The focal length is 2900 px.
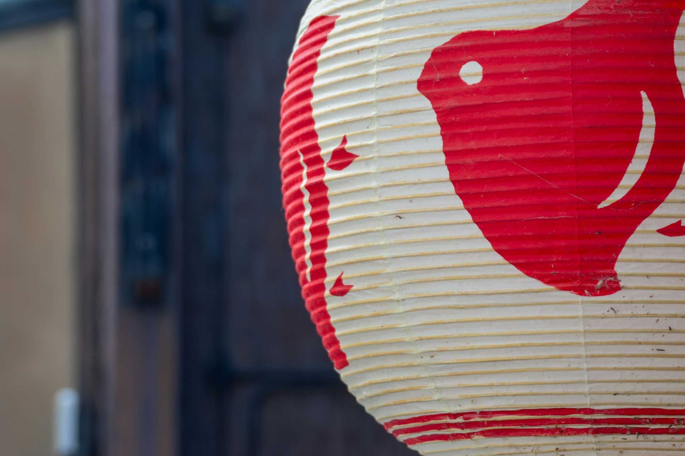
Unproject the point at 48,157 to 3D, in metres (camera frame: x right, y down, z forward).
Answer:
(-1.31, -0.32, 13.00)

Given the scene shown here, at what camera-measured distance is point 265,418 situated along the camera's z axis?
1148cm

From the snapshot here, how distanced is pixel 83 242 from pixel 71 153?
0.53 meters

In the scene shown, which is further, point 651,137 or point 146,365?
point 146,365

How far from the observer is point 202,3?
11.9 m

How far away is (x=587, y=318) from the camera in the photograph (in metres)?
3.68

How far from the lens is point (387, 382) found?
4160 mm

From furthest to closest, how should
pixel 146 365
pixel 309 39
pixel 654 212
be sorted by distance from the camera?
1. pixel 146 365
2. pixel 309 39
3. pixel 654 212

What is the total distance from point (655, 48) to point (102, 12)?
850 centimetres

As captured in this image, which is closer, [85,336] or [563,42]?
[563,42]

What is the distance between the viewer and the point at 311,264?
4.28 m

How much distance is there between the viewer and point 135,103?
11277 millimetres

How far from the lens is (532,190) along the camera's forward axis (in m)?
3.70

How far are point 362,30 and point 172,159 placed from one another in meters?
7.27

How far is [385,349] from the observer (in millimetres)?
4073

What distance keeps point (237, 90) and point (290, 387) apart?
4.12 ft

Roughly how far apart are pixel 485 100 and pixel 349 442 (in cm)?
782

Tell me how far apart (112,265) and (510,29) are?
7.75m

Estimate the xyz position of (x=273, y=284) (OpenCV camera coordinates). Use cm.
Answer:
(-28, 23, 1165)

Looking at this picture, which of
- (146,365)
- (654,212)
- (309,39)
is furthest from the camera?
(146,365)

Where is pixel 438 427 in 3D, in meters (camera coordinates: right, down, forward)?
(0.14, 0.28, 4.11)

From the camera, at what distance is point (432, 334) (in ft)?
12.8

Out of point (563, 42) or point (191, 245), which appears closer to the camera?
point (563, 42)
